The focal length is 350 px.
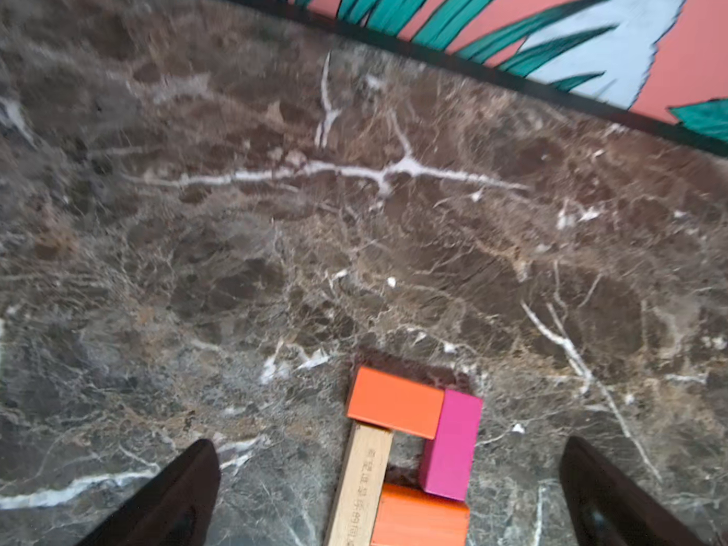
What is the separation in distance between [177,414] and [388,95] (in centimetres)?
25.2

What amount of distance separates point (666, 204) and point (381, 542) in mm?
349

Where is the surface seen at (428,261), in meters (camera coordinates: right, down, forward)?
(0.048, -0.009, 0.259)

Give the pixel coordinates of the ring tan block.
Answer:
[358,497]

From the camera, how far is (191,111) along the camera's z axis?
0.24m

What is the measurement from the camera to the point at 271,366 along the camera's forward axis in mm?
234

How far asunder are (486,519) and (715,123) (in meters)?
0.42

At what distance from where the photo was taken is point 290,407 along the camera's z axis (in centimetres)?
23.2

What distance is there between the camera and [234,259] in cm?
23.8

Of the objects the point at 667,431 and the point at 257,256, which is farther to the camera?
the point at 667,431

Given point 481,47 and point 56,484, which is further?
point 481,47

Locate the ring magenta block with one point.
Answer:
(453, 443)

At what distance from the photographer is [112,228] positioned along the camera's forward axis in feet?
0.75

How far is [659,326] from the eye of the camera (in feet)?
0.93

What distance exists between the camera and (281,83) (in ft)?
0.85

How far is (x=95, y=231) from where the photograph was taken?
0.746 ft

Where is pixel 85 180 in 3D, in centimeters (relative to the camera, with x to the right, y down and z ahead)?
(-17.3, -5.5, 23.0)

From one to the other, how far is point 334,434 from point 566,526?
0.593 feet
